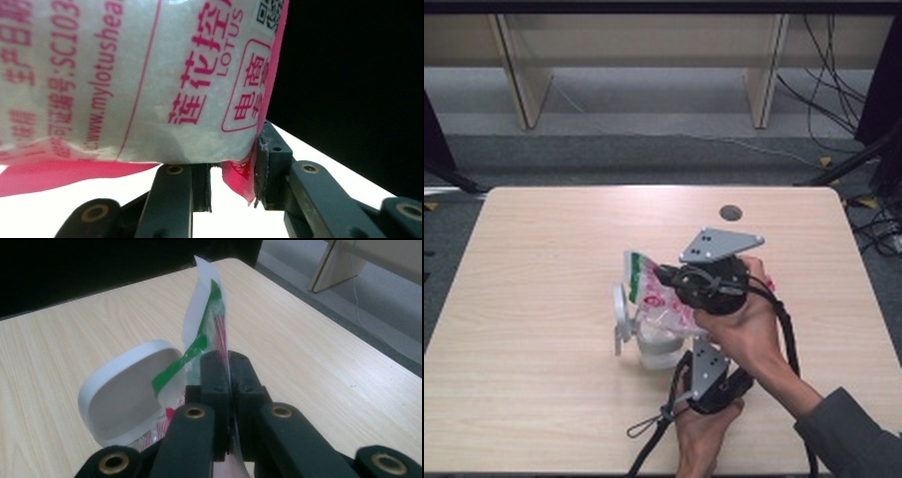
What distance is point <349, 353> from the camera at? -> 17 in
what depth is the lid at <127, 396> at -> 6 in
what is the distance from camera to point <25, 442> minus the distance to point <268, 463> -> 8 in
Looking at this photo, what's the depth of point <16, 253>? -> 24 in
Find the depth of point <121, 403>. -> 6 in
